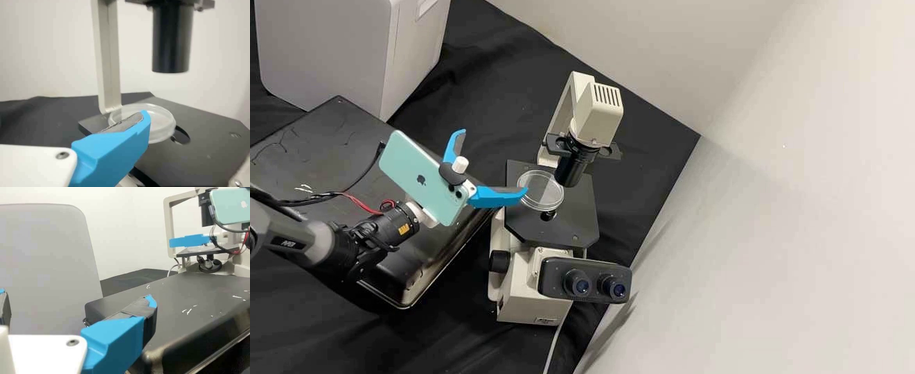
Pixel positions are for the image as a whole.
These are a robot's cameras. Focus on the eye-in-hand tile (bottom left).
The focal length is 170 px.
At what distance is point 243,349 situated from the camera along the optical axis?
0.947ft

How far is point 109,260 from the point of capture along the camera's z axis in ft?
4.574

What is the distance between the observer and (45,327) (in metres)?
0.413

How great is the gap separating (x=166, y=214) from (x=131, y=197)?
85.3 centimetres

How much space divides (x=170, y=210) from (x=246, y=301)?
0.493 metres

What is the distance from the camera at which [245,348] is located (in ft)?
0.957

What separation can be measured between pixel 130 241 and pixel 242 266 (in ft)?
3.305

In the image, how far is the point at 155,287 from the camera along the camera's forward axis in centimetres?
46.9

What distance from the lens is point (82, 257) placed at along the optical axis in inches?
17.99

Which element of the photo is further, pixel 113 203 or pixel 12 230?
pixel 113 203

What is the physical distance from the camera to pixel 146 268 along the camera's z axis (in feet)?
4.977

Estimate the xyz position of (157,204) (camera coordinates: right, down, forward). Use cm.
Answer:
(24.5, -55.4, 127.4)

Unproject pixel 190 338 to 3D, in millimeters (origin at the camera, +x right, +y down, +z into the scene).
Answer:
(87, 76, 231)

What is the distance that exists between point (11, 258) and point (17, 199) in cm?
90.9

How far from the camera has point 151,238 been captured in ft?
4.562

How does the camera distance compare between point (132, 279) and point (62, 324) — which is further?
point (132, 279)

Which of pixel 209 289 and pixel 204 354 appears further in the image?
pixel 209 289
